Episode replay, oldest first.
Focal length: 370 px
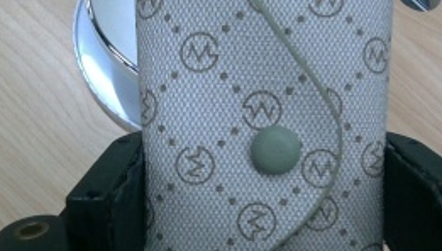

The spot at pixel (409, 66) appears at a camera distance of 12.0 inches.
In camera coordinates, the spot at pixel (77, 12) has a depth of 10.5 inches.
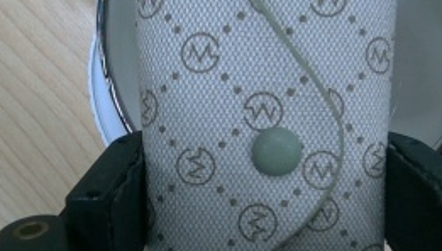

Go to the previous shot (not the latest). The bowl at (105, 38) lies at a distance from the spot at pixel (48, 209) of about 4.6 inches.
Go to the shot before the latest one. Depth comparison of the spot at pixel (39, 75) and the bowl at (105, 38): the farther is the spot at pixel (39, 75).
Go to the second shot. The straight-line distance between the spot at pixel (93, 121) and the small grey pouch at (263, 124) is 5.8 inches.
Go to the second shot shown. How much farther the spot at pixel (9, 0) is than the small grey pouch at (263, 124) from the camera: 5.2 inches.
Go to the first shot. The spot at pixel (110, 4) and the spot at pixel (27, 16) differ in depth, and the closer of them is the spot at pixel (110, 4).
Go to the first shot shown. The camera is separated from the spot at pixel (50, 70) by 10.4 inches.
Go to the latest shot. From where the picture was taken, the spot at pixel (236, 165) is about 3.0 inches away.
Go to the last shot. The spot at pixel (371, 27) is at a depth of 2.9 inches.
